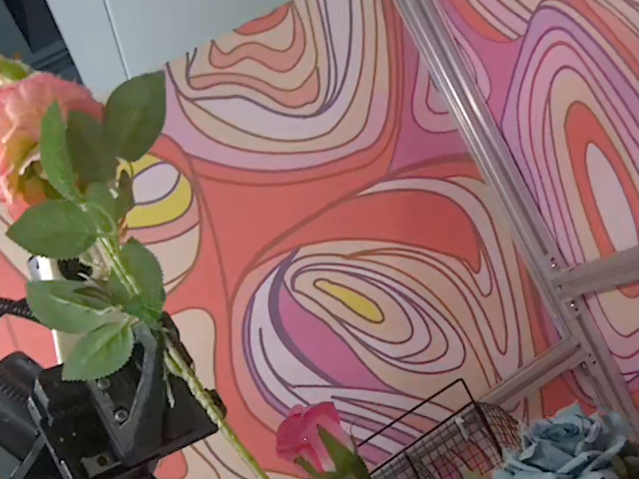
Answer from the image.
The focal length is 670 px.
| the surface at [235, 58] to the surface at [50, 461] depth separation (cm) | 49.4 |
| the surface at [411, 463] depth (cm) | 82.9 |
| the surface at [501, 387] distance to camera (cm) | 87.8 |
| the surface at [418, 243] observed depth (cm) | 91.4 |
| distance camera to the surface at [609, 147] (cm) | 77.1 |
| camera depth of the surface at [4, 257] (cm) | 82.0 |
